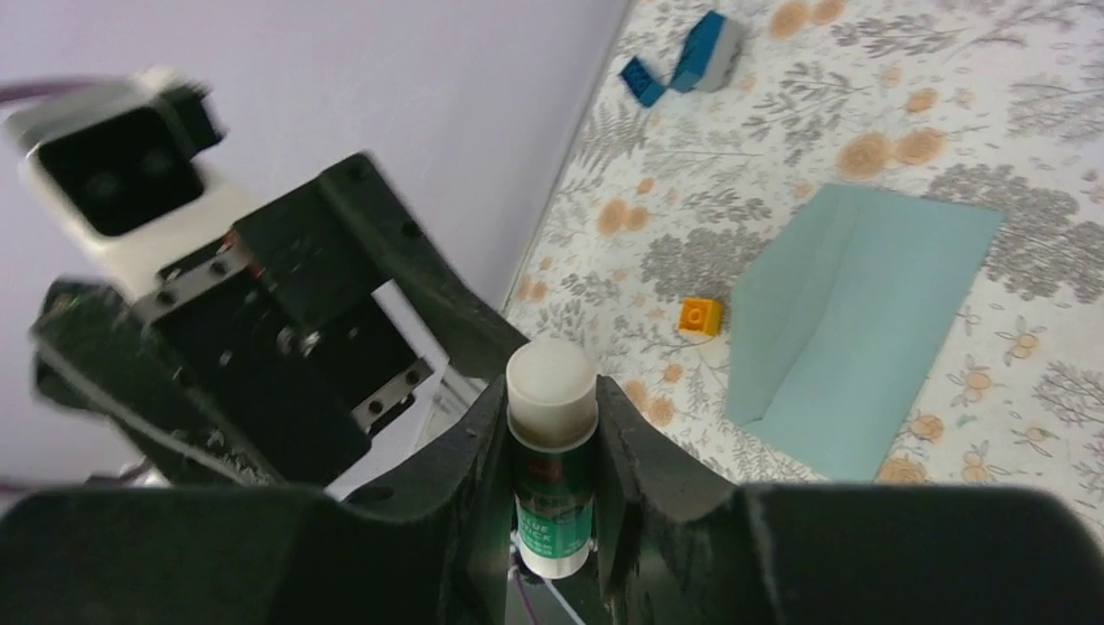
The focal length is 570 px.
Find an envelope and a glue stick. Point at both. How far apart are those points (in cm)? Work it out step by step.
Envelope: at (849, 293), depth: about 44.1 cm
Glue stick: at (550, 367), depth: about 10.9 cm
Offset in the image plane: about 23.3 cm
Depth offset = 44.1 - 10.9 = 33.2 cm
Straight-line distance = sqrt(offset in the image plane^2 + depth offset^2) = sqrt(23.3^2 + 33.2^2) = 40.6 cm
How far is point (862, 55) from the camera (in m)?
0.479
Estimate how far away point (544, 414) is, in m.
0.106
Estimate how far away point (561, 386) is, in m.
0.107
